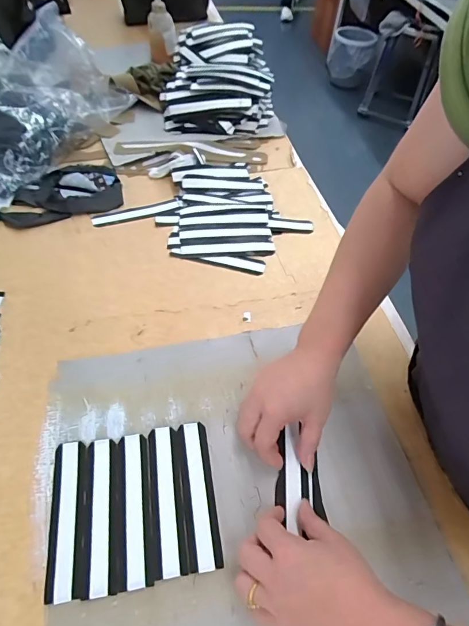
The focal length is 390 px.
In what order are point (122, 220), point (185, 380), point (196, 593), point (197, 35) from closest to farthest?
point (196, 593) < point (185, 380) < point (122, 220) < point (197, 35)

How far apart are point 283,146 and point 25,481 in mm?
699

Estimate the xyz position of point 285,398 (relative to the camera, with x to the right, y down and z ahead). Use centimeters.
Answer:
(4.9, 8.2, 36.6)

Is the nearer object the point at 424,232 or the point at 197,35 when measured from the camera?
the point at 424,232

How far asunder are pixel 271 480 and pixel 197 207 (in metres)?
0.437

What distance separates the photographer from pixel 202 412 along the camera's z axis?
1.439 feet

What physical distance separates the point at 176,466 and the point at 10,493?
0.162m

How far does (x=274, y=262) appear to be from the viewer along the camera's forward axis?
583 millimetres

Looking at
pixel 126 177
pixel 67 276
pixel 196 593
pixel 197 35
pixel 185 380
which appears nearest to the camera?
pixel 196 593

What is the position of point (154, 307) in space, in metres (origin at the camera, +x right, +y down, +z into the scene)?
(-0.106, -0.006, 0.522)

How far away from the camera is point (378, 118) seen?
2425 mm

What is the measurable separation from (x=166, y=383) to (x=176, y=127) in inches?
21.94

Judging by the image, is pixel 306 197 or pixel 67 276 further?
pixel 306 197

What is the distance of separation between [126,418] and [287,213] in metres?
0.417

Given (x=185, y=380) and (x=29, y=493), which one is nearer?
(x=29, y=493)

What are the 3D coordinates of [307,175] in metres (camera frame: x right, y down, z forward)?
(0.134, -0.250, 0.721)

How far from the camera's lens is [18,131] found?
2.126ft

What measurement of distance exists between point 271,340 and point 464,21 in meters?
0.340

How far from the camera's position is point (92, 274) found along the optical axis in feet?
1.803

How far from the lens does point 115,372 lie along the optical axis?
46.0 centimetres

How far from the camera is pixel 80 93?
0.792 metres

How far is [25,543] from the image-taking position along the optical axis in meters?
0.355

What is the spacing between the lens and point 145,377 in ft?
1.497
